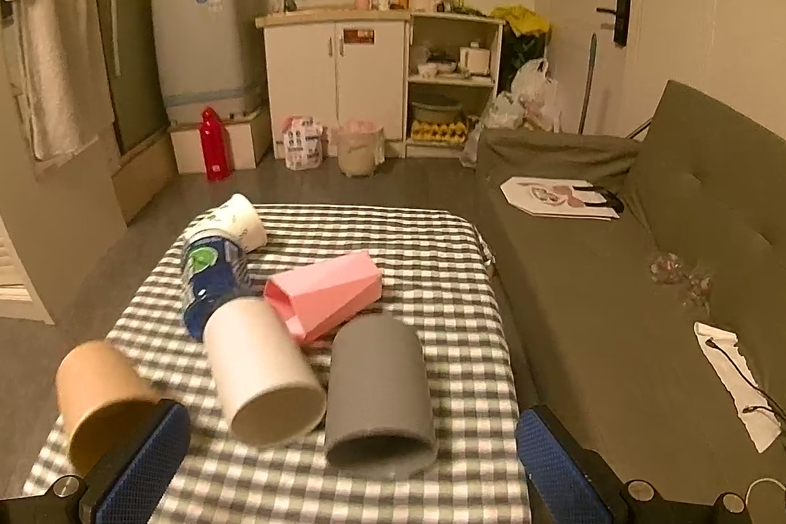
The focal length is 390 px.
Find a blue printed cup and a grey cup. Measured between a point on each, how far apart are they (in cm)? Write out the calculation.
Blue printed cup: at (213, 277), depth ≈ 32.1 cm
Grey cup: at (378, 395), depth ≈ 22.6 cm
Difference across the image ≈ 15.4 cm
Depth difference = 32.1 − 22.6 = 9.5 cm
Distance = √(difference across the image² + depth difference²) = √(15.4² + 9.5²) = 18.1 cm
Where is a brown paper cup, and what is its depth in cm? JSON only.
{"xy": [102, 404], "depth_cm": 19.3}
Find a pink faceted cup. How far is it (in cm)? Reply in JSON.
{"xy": [327, 293], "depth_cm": 32.6}
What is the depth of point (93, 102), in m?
1.11
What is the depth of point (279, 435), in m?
0.27
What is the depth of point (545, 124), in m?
1.67
